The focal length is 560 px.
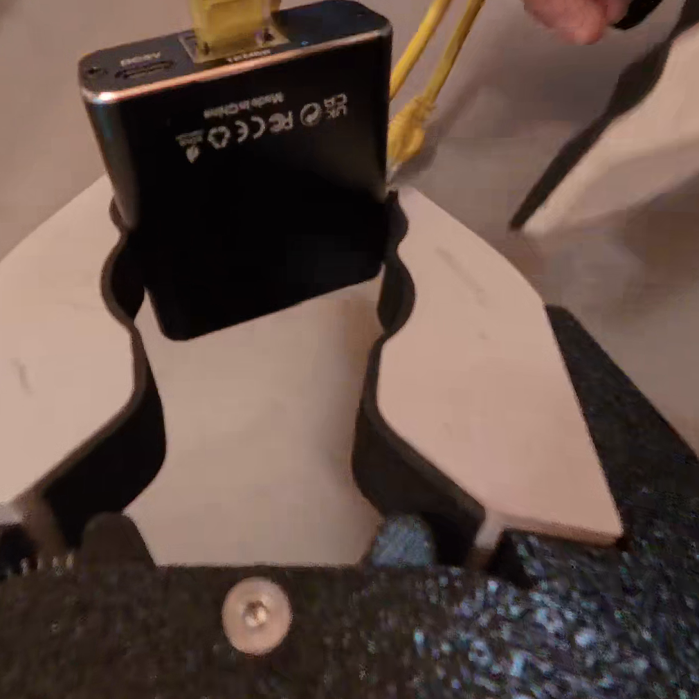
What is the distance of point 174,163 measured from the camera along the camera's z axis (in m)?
0.09

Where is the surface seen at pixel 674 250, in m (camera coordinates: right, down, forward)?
(0.122, -0.042, 0.234)

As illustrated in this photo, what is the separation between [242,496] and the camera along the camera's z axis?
24.0cm

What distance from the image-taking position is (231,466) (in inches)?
9.54

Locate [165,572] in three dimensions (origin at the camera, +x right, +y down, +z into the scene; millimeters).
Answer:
(-18, 20, 56)

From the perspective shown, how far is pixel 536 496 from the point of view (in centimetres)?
7.1

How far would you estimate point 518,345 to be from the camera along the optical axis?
8.8cm

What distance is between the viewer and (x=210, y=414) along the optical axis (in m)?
0.25

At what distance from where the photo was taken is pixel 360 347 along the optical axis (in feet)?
0.79

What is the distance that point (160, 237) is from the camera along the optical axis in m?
0.10

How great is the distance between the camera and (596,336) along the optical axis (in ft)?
0.77
